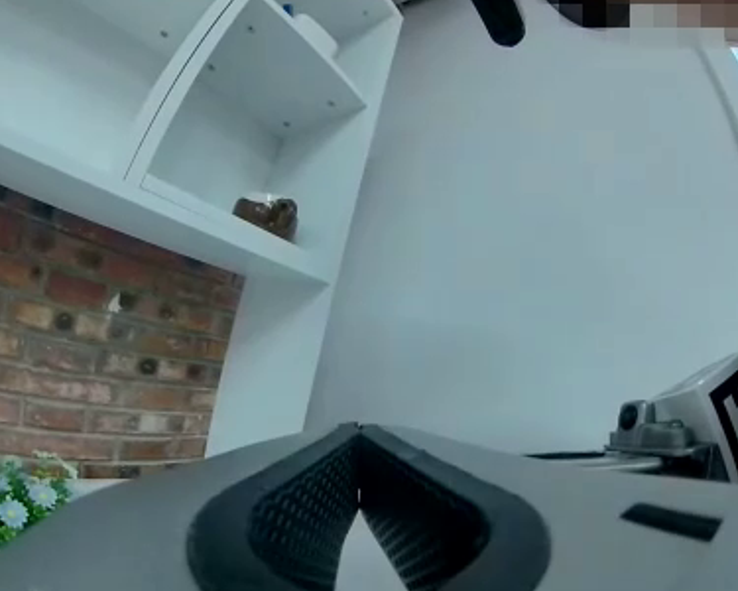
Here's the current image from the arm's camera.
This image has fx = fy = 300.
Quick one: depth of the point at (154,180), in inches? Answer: 9.1 inches
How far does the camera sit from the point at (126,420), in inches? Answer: 18.3 inches
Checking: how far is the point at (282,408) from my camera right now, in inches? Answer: 17.0 inches
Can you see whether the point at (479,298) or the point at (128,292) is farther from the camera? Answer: The point at (479,298)
